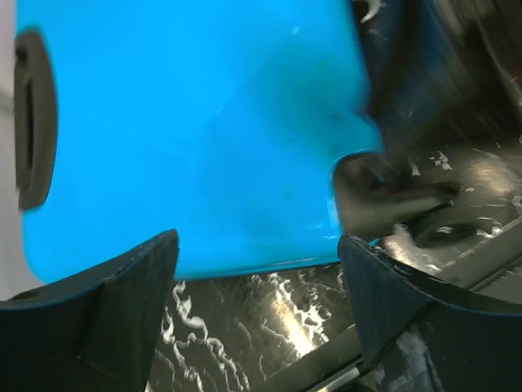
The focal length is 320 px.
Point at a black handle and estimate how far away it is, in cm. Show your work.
Pixel: (35, 94)
Edge pixels: (34, 30), (38, 206)
Apparent size = √((38 - 34)² + (206 - 30)²) = 176 px
True size ≈ 19.8 cm
Depth = focal length × true size / apparent size = 320 × 19.8 / 176 = 36.0 cm
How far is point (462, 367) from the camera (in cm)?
6.3
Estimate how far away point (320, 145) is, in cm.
25.0
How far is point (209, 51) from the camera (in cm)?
28.6
